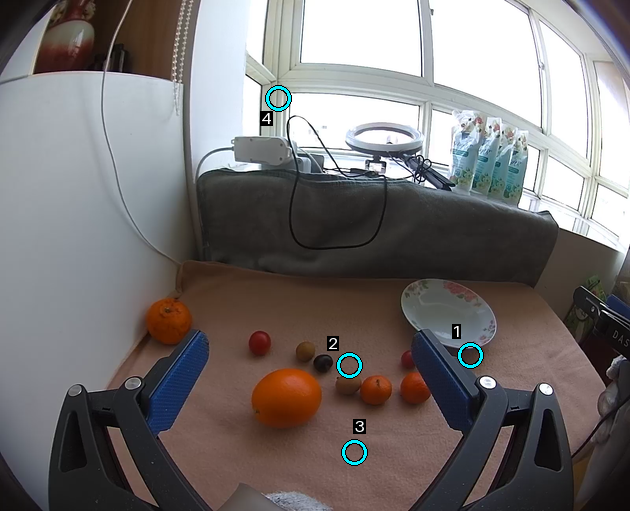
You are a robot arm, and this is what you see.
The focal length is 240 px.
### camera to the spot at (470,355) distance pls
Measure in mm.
~294mm.

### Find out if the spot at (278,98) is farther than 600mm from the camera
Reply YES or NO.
YES.

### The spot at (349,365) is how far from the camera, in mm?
~297mm.

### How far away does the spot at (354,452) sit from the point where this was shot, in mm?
~186mm.

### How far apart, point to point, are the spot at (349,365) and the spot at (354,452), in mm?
~124mm.

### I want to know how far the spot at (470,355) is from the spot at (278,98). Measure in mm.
~1166mm.

